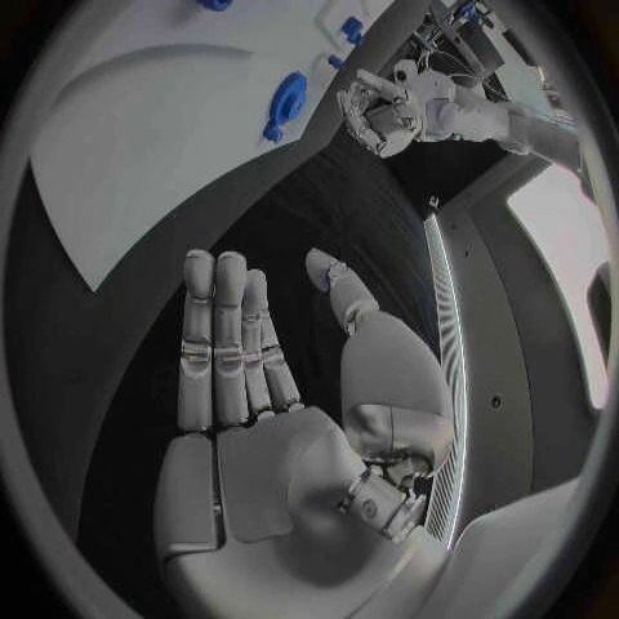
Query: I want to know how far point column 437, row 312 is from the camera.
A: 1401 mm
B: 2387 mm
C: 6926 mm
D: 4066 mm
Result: A
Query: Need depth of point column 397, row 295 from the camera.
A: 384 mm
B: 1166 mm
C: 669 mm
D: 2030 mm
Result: B
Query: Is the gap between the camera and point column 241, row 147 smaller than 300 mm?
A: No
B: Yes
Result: B
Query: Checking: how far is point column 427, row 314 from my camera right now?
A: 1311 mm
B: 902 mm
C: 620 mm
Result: A
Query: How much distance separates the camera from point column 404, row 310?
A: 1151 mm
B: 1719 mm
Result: A
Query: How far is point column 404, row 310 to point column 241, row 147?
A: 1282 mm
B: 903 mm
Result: A
